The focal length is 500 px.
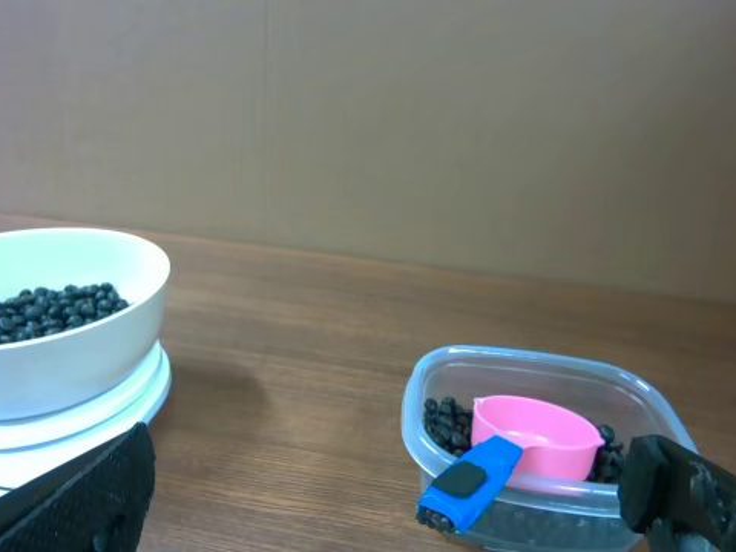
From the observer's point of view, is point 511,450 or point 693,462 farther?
point 511,450

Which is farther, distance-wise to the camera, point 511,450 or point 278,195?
point 278,195

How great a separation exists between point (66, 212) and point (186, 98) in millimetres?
242

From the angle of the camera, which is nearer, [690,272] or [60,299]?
[60,299]

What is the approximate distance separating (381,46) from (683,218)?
40.5 cm

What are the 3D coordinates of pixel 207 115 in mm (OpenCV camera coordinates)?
(-190, -191, 603)

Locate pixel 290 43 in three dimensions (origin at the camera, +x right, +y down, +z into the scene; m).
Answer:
(-0.085, -0.257, 0.554)

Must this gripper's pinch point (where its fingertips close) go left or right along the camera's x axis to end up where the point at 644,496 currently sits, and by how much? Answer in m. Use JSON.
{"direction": "right", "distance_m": 0.046}

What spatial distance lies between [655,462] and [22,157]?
781 mm

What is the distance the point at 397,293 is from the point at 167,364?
0.26 metres

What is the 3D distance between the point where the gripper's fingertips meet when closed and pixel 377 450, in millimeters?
267

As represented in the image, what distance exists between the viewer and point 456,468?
0.22m

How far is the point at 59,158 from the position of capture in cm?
65.4

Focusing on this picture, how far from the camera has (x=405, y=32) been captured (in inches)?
20.93

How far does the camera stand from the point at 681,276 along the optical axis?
0.60m

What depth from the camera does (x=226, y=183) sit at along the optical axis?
24.99 inches

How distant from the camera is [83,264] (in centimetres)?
40.0

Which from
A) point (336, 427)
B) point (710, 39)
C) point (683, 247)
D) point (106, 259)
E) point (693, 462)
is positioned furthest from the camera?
point (683, 247)

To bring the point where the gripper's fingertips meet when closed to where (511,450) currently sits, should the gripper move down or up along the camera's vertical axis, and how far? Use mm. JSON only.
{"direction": "down", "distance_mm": 53}

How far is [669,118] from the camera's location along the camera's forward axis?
52.6 centimetres

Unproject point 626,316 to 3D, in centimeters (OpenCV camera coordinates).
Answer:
(29.5, 4.6, 54.9)

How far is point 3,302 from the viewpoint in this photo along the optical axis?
0.37m

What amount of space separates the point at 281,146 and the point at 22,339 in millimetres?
355

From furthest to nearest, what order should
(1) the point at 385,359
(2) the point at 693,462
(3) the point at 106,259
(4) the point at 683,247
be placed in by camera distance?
(4) the point at 683,247, (1) the point at 385,359, (3) the point at 106,259, (2) the point at 693,462

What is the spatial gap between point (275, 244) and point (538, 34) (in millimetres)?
398

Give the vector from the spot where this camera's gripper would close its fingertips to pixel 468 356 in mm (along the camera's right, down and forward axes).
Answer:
(62, 19, 236)

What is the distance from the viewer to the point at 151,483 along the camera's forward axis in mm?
97
